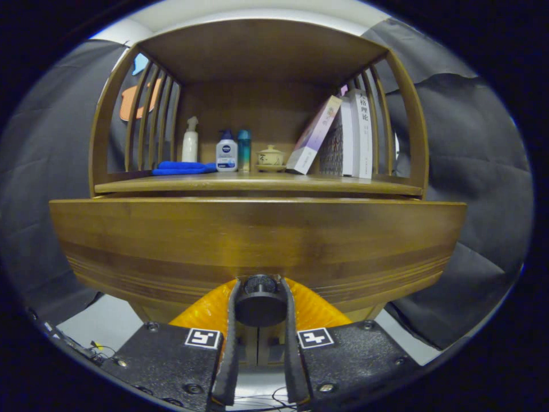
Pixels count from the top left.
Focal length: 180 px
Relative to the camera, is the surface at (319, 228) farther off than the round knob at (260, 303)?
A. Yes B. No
A.
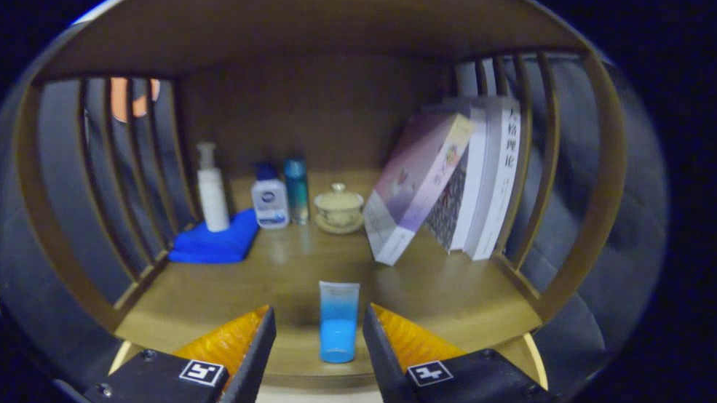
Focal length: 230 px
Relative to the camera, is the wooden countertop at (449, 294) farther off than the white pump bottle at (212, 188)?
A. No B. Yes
A.
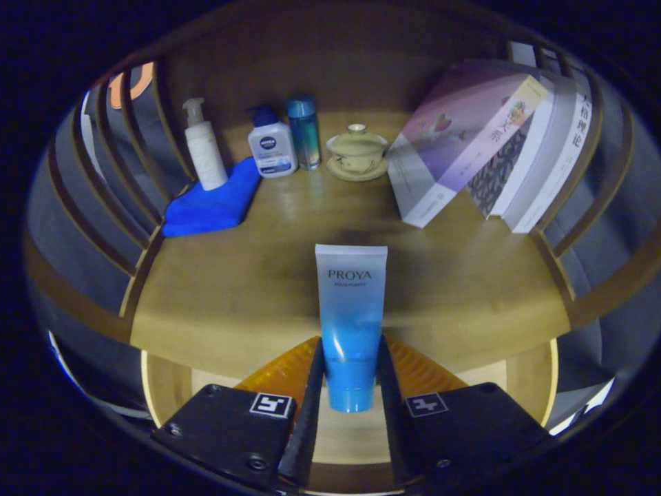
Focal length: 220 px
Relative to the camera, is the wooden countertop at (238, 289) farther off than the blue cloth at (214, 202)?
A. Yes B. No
B.
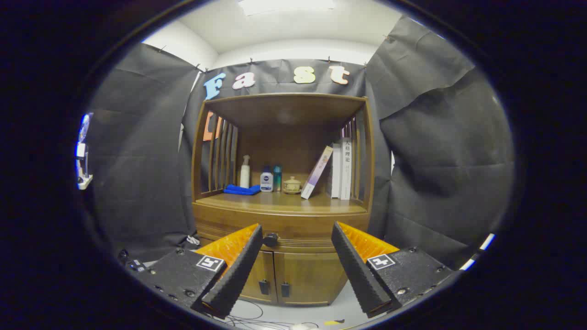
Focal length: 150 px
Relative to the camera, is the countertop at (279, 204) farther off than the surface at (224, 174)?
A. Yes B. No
B.
